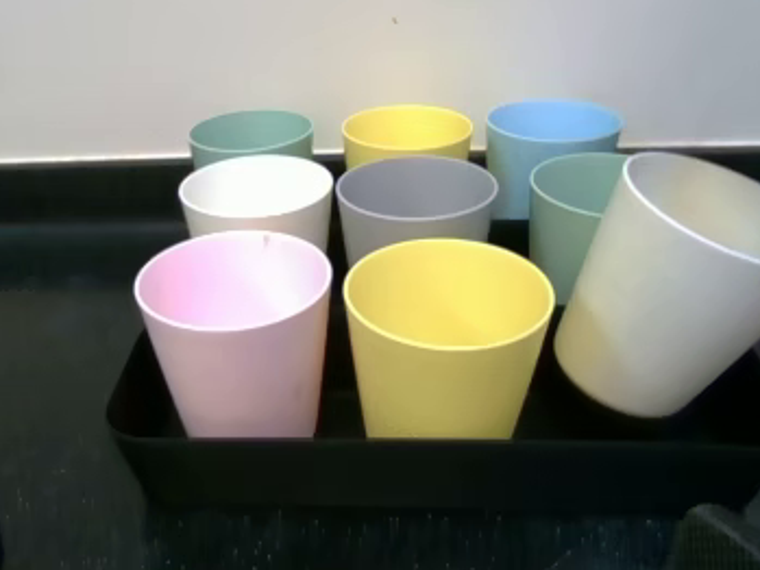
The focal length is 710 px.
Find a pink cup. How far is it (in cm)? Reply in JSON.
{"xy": [234, 286], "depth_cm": 30.6}
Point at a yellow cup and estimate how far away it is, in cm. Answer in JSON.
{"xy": [447, 296], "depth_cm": 29.7}
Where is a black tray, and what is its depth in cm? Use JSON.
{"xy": [591, 462], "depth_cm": 25.7}
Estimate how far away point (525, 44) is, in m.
0.439
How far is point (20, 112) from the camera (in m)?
0.499
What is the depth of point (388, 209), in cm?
37.9
